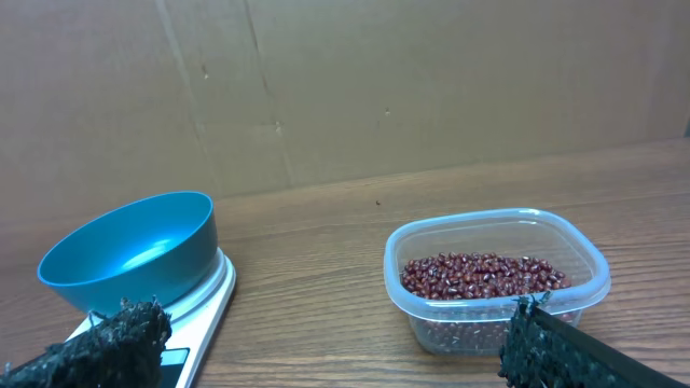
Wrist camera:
> What is the distance between the camera and the spot at x=124, y=360? A rough figure will do. Answer in a sentence.
From the lens, the spot at x=124, y=360 is about 8 centimeters away.
> Which one is farther, camera-wise: the spot at x=630, y=164 or the spot at x=45, y=128? Answer in a sentence.
Of the spot at x=630, y=164 and the spot at x=45, y=128, the camera is farther from the spot at x=45, y=128.
> What depth does the camera see the spot at x=465, y=96 at? A rough figure will do. Answer in a sentence.
The spot at x=465, y=96 lies at roughly 56 centimeters from the camera.
> Checking: how far is the spot at x=28, y=140 from my camera right now? A rough figure will do. Answer in a sentence.
From the viewpoint of this photo, the spot at x=28, y=140 is 65 centimeters away.
> How far from the camera would you say the spot at x=92, y=263 is? A rough figure will do. Answer in a sentence.
The spot at x=92, y=263 lies at roughly 38 centimeters from the camera.
> Please tell me the depth of the spot at x=128, y=302 as seen from the camera. A rough figure will do. Answer in a sentence.
Along the camera's viewing axis, the spot at x=128, y=302 is 31 centimeters out.
> Calculate the distance from the spot at x=92, y=263 to the spot at x=128, y=302. A rough figure will do. Reply in plain English.
Straight-line distance, the spot at x=92, y=263 to the spot at x=128, y=302: 12 centimeters.
